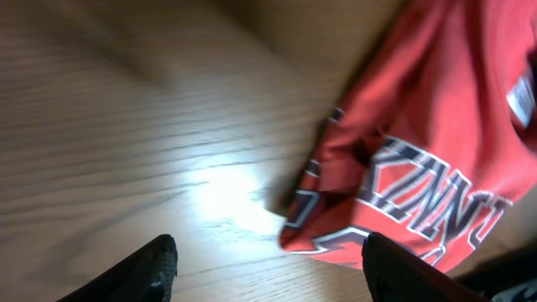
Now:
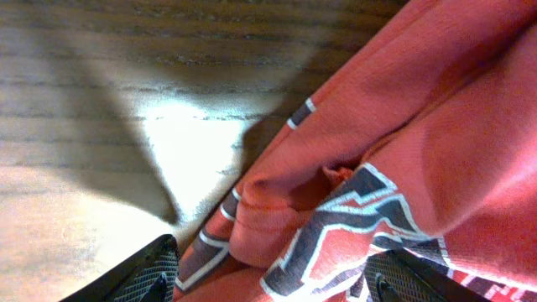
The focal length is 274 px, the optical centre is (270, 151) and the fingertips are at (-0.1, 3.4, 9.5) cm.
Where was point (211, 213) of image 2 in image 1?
[299, 177]
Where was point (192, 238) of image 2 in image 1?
[291, 195]
